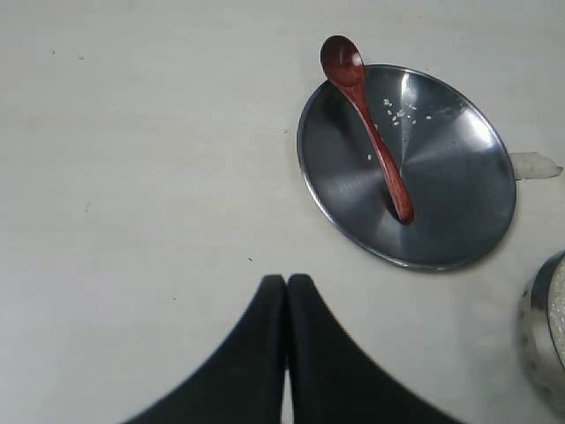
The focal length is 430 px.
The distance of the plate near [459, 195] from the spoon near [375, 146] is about 3 inches.
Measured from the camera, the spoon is 14 inches away.
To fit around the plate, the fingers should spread 8 inches.
